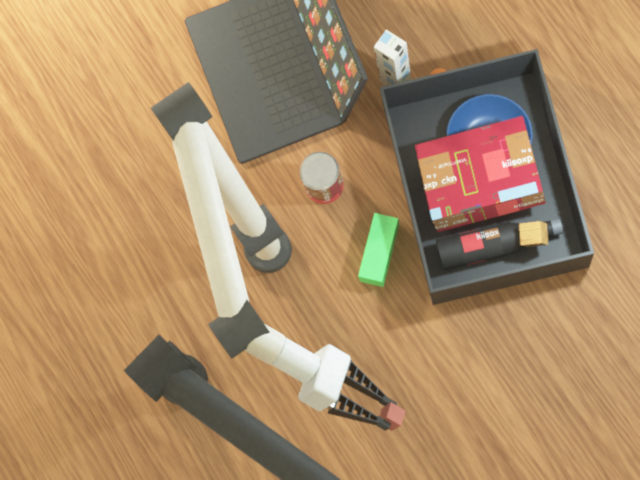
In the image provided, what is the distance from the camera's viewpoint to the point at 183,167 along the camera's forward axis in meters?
2.450

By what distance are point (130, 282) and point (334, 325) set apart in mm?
401

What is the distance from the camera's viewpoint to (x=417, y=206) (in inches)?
116.88

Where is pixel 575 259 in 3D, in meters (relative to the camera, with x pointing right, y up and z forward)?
(0.459, -0.035, 2.812)

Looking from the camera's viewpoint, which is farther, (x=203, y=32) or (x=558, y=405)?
(x=203, y=32)

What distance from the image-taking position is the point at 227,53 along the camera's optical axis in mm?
3068

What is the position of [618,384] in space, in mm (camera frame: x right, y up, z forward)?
(545, -264, 2858)

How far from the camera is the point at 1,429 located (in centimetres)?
295.1

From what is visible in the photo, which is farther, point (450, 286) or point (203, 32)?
point (203, 32)

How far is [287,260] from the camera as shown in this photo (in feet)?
9.695

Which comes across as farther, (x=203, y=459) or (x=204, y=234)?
(x=203, y=459)

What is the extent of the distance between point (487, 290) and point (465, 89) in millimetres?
399

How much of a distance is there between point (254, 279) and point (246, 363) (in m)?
0.161

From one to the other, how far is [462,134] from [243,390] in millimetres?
626

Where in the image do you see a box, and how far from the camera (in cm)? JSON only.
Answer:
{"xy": [479, 174], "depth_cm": 285.2}

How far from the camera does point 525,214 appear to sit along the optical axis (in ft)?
9.662

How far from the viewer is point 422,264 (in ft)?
9.637

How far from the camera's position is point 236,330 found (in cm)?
242.7
